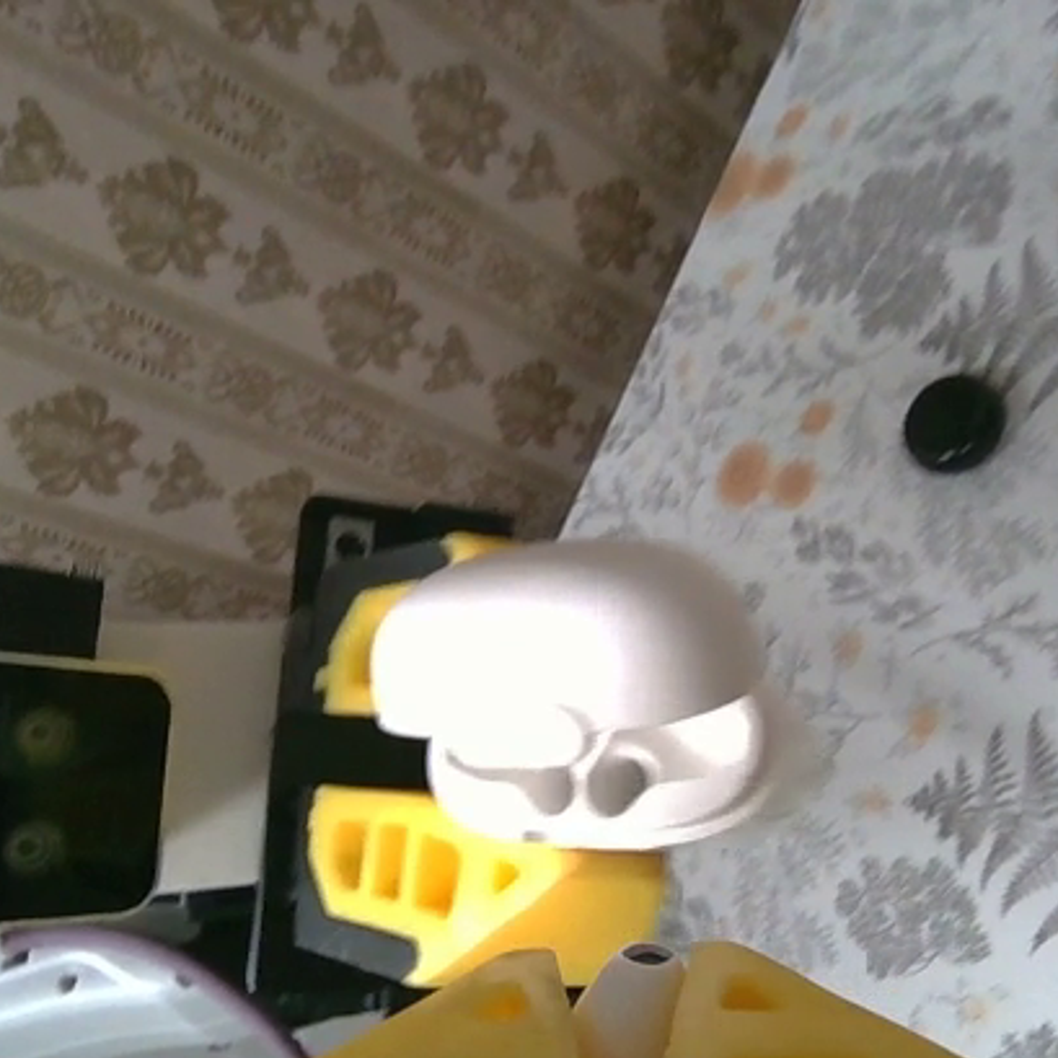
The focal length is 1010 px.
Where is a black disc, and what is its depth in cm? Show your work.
Position in the image: (953, 422)
Endpoints: (904, 422), (1004, 422)
Size in the image = 1004 - 904 = 100 px
Real size ~ 4.6 cm
Distance = focal length * real size / size in the image = 1010 * 4.6 / 100 = 46.5 cm
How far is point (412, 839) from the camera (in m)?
0.145
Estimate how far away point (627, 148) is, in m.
0.718
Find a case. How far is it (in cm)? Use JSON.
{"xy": [585, 684], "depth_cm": 10.4}
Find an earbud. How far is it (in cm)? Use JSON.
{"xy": [642, 973], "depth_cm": 8.6}
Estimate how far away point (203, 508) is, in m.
0.649
